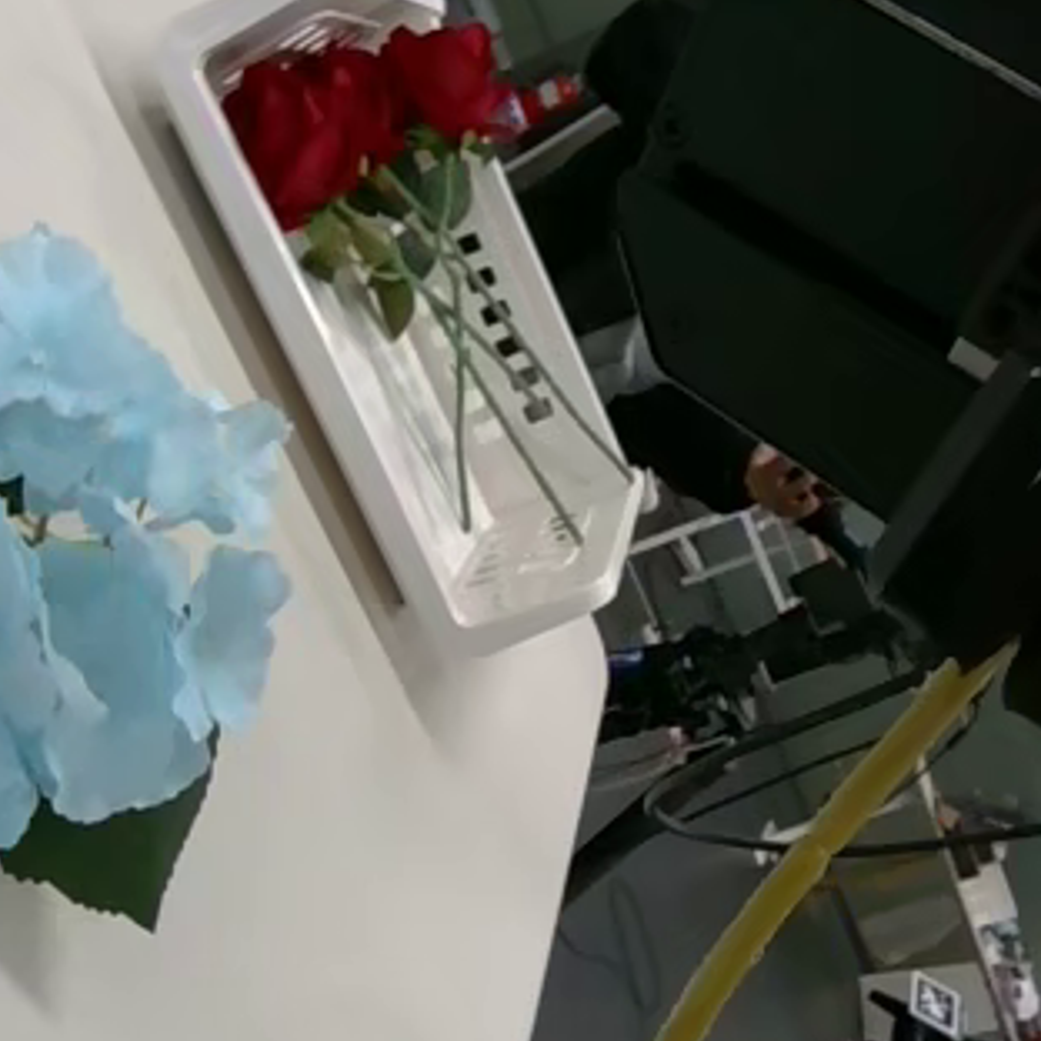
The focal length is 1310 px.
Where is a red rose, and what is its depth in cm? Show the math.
Position in the image: (448, 81)
Opposite edges: (431, 33), (466, 133)
Size in the image = sqrt((466 - 431)^2 + (133 - 33)^2) = 106 px
True size: about 5.8 cm
Distance from the camera = focal length * true size / size in the image = 1310 * 5.8 / 106 = 71.7 cm
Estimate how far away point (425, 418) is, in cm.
89.0
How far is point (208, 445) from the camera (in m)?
0.376
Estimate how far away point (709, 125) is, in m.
0.141
